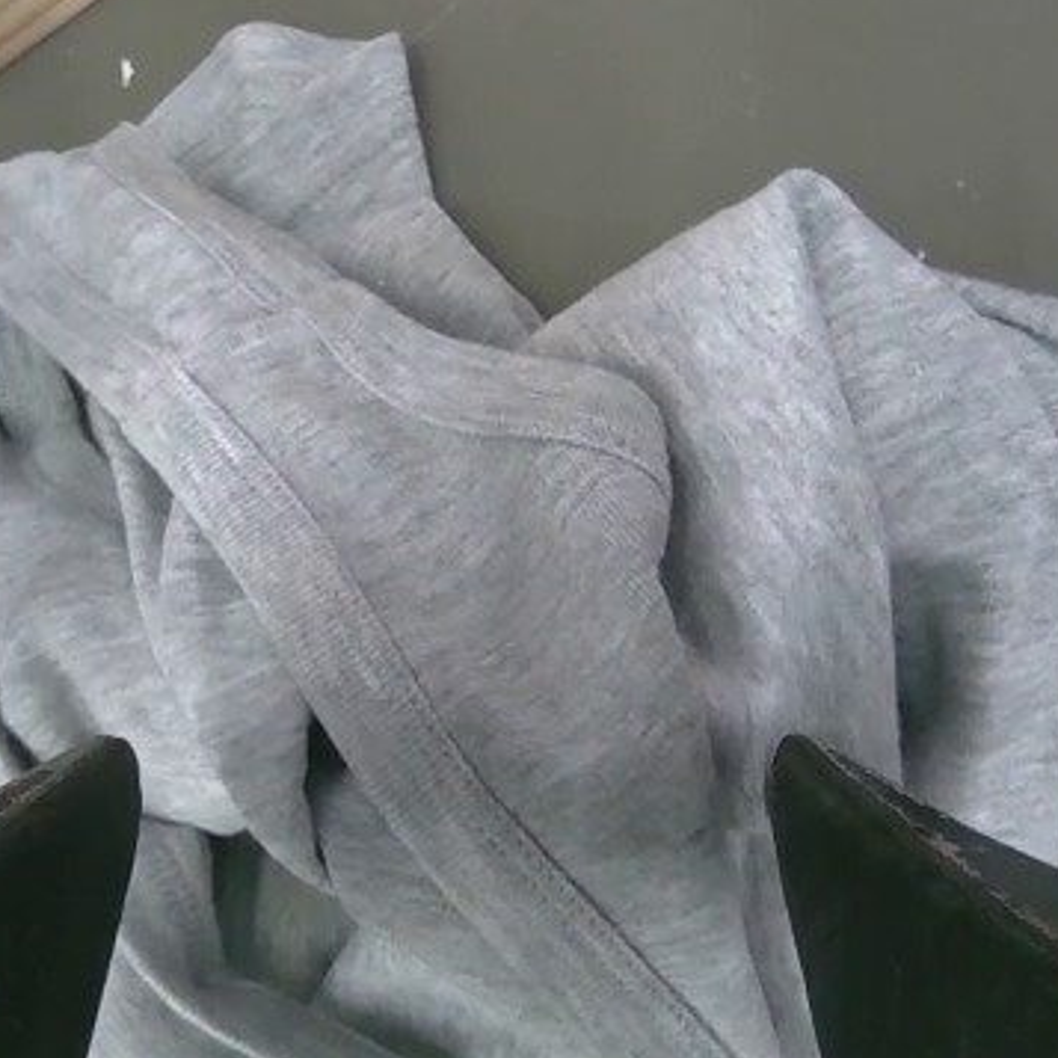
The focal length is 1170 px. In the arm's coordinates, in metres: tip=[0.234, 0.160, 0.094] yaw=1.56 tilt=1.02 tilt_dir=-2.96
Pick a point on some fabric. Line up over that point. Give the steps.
Fabric: pixel (454, 594)
Going straight down, the gripper lands at: (456, 760)
Offset right in the image ≈ -0.001 m
Offset up in the image ≈ 0.022 m
Image right, in the arm's axes = (cos(yaw), sin(yaw)) = (cos(1.56), sin(1.56)) = (0.011, 1.000)
Image up, in the arm's axes = (-sin(yaw), cos(yaw)) = (-1.000, 0.011)
Move = offset right × image right + offset up × image up = -0.001 × (0.011, 1.000) + 0.022 × (-1.000, 0.011) = (-0.022, -0.001) m
New position = tip + move = (0.234, 0.160) + (-0.022, -0.001) = (0.212, 0.159) m
Length of the move = √((-0.022)² + (-0.001)²) = 0.022 m
Lined up already (within 0.02 m)? 0.022 ≥ 0.02, so no
